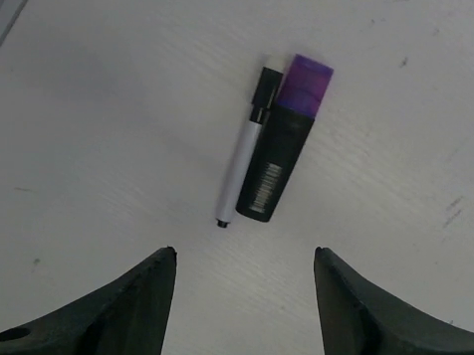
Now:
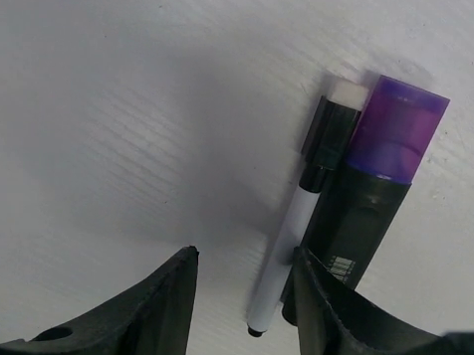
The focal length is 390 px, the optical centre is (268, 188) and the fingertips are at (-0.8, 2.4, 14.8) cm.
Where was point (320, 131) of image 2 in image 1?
[260, 86]
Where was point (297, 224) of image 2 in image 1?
[248, 143]
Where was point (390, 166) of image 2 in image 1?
[303, 106]
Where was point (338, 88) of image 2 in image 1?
[270, 60]
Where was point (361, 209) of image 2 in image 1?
[286, 131]
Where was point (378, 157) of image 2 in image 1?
[295, 100]
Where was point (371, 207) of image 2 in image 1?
[292, 130]
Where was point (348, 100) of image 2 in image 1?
[276, 67]
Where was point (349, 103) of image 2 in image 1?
[277, 69]
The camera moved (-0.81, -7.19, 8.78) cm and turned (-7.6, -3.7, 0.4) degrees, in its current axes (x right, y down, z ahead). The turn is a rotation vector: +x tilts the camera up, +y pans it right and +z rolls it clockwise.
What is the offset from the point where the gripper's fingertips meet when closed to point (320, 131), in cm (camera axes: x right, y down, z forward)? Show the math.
In image 1: (260, 86)
Lens distortion: small
Without the rotation = (260, 86) rotated by (7.6, 3.7, -0.4) degrees = (285, 28)
Parallax in y = 28 - 131 = -103 px
Pixels from centre = 28 - 188 = -160 px
Depth = (focal length * move down - pixels from centre * move ahead) / parallax = (390 * (-7.19) - (-160) * 8.78) / (-103) = (-2804.1 - (-1404.8)) / (-103) = -1399.3 / (-103) = 13.6 cm
Right of the camera = (x - centre x) * depth / focal length = (320 - 268) * 13.6 / 390 = 1.8 cm
Down from the camera = (y - centre y) * depth / focal length = (131 - 188) * 13.6 / 390 = -2.0 cm
Offset = (right, down, depth) - fingertips = (1.8, -2.0, 13.6) - (-0.8, 2.4, 14.8) = (2.6, -4.4, -1.2) cm
Between the fingers? no
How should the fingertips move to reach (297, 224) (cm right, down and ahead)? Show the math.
In image 1: (248, 143)
Lens distortion: small
Without the rotation = (248, 143) rotated by (7.6, 3.7, -0.4) degrees = (273, 90)
Parallax in y = 90 - 224 = -134 px
Pixels from centre = 90 - 188 = -98 px
Depth = (focal length * move down - pixels from centre * move ahead) / parallax = (390 * (-7.19) - (-98) * 8.78) / (-134) = (-2804.1 - (-860.44)) / (-134) = -1943.66 / (-134) = 14.5 cm
Right of the camera = (x - centre x) * depth / focal length = (297 - 268) * 14.5 / 390 = 1.1 cm
Down from the camera = (y - centre y) * depth / focal length = (224 - 188) * 14.5 / 390 = 1.3 cm
Offset = (right, down, depth) - fingertips = (1.1, 1.3, 14.5) - (-0.8, 2.4, 14.8) = (1.9, -1.1, -0.3) cm
Between the fingers? maybe
